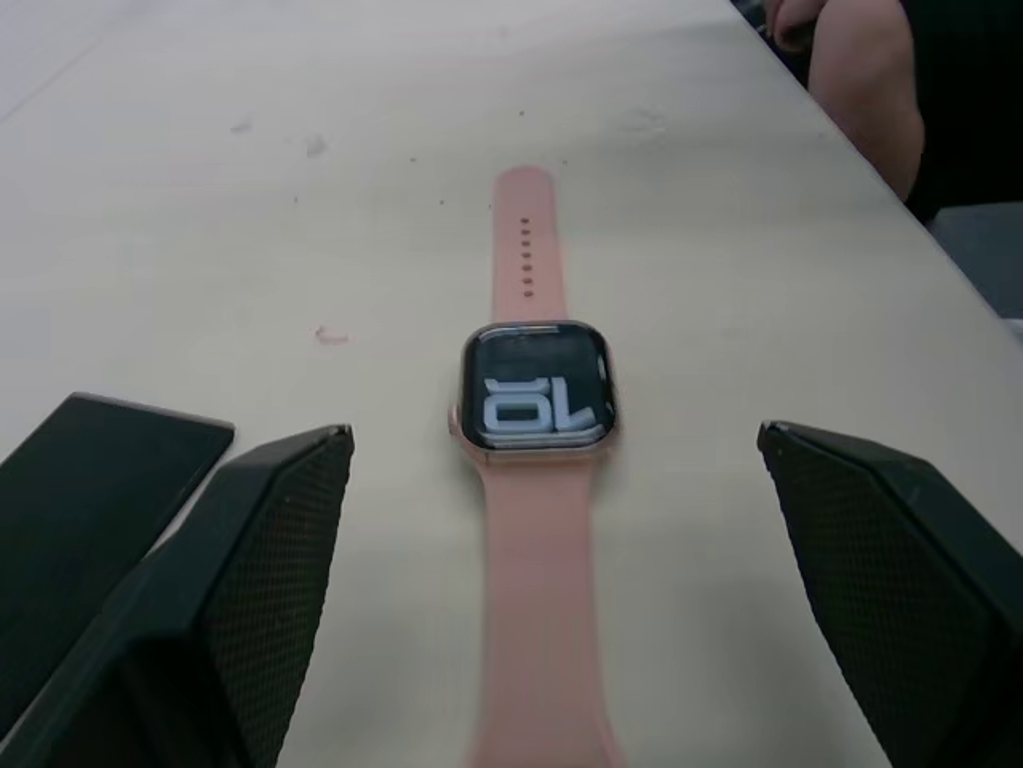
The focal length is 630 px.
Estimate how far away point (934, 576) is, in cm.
6.3
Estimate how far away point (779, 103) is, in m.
0.294
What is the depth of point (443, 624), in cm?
12.0
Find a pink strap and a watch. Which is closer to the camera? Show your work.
Pink strap: at (528, 252), depth ~ 21.3 cm
Watch: at (534, 415), depth ~ 14.0 cm
Compare the depths: 14.0 < 21.3
Closer to the camera: watch
